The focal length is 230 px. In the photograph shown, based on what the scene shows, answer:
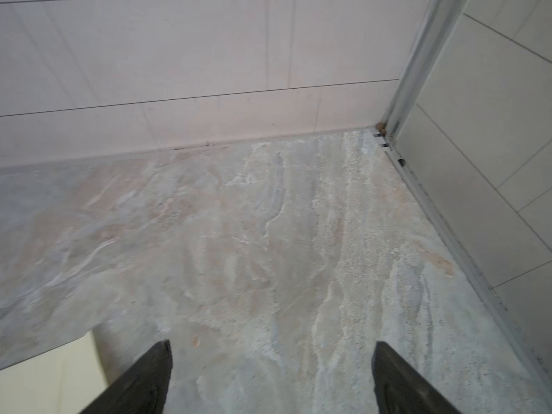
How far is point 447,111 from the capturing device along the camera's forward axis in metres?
0.390

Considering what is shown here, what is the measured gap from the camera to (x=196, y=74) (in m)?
0.377

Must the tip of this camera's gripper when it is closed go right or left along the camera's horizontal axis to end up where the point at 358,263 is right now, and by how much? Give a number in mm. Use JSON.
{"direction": "right", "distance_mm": 113}

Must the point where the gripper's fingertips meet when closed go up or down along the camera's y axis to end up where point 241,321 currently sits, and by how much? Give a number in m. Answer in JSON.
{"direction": "down", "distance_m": 0.068}

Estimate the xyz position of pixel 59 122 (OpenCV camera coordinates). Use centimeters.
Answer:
(-36.0, -13.1, 37.9)

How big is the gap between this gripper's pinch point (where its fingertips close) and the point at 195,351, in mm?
192

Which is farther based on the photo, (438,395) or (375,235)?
(375,235)

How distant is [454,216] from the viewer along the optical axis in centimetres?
38.7

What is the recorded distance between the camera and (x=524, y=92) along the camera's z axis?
0.970 feet

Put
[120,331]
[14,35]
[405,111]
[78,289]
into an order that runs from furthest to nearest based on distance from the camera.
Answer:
[405,111] → [14,35] → [78,289] → [120,331]

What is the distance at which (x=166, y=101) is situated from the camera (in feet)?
1.297

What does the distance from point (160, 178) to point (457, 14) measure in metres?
0.500

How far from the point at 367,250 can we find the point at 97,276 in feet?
1.165

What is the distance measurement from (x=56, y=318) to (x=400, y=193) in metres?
0.491

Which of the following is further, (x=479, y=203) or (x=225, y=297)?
(x=479, y=203)

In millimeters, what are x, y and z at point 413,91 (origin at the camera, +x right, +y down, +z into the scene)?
(245, -190, 441)

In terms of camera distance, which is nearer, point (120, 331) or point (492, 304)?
point (120, 331)

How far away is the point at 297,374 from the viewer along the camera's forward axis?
9.09 inches

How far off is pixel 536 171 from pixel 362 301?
24.5 cm

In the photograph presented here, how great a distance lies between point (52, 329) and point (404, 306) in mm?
408

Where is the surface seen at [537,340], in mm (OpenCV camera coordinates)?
(316, 151, 286)

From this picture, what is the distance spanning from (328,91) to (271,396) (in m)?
0.442

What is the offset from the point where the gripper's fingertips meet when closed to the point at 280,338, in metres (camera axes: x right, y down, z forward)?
(0.010, 0.081, 0.160)

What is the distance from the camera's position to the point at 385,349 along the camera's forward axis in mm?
84

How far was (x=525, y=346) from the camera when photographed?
27.9 centimetres

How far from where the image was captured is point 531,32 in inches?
11.35

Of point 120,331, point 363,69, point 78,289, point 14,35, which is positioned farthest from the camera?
point 363,69
